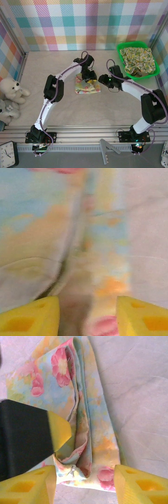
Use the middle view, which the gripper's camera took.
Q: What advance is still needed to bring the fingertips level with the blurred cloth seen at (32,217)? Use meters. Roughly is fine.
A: 0.03 m
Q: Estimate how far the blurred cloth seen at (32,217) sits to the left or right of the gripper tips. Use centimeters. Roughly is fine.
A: left 3 cm
